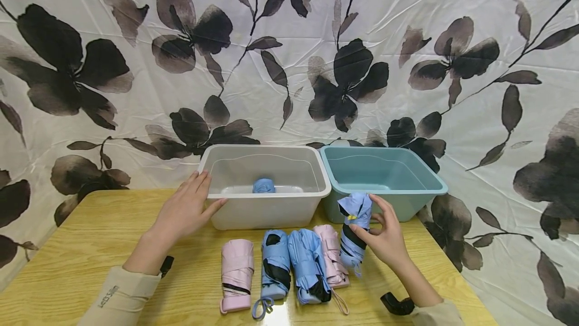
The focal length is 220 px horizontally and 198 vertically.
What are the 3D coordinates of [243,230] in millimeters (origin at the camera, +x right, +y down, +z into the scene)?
(-148, 210, 608)

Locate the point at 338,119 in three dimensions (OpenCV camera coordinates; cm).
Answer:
(12.1, -13.7, 64.3)

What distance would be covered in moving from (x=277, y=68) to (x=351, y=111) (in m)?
0.241

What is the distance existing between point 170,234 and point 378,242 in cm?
38.2

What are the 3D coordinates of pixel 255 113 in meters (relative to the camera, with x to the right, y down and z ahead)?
(-0.110, -0.144, 0.587)

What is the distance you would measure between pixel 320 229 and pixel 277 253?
0.131 meters

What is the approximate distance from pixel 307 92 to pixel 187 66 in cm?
28.7

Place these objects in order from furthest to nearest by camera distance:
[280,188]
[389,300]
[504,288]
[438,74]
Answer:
[280,188]
[438,74]
[504,288]
[389,300]

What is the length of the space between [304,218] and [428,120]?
0.475 metres

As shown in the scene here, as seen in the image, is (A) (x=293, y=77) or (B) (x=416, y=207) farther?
(B) (x=416, y=207)

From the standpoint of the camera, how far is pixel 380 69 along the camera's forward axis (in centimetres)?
57.0

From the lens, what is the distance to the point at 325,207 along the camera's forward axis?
26.52 inches

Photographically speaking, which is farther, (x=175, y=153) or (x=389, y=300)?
(x=175, y=153)

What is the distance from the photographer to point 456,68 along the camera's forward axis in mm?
531

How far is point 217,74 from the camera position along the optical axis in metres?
0.512

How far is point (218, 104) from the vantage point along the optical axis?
0.559 m

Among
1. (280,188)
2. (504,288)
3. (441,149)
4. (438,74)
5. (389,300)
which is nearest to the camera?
(389,300)

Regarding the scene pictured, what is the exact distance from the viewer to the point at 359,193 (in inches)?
18.29

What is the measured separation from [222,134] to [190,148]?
0.333 feet

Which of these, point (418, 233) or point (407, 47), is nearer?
point (407, 47)

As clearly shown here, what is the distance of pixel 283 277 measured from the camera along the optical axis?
46.4 centimetres

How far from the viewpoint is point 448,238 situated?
0.601m

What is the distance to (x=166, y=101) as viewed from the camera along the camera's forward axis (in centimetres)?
53.4
